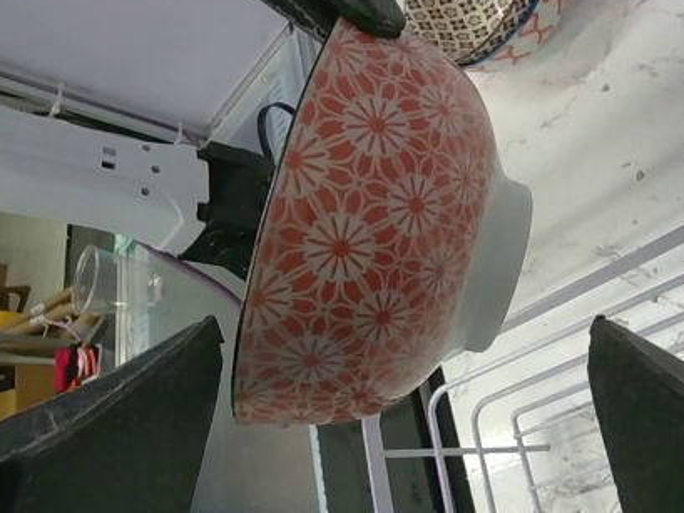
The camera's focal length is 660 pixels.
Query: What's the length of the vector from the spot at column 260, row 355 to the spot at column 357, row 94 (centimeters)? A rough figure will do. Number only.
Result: 6
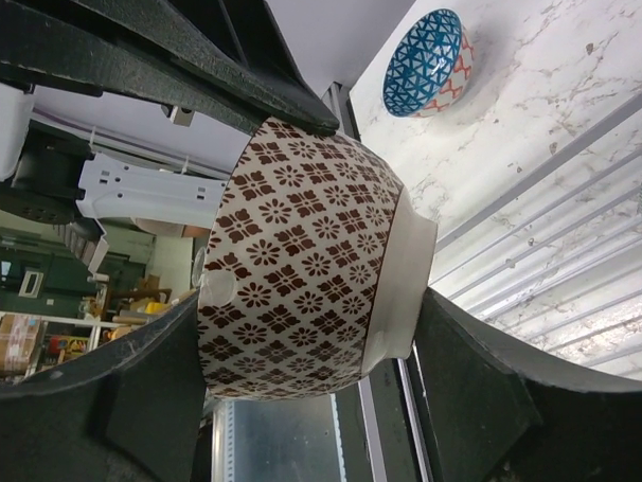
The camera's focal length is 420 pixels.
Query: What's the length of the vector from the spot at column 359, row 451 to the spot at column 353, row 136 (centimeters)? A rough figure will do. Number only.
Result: 46
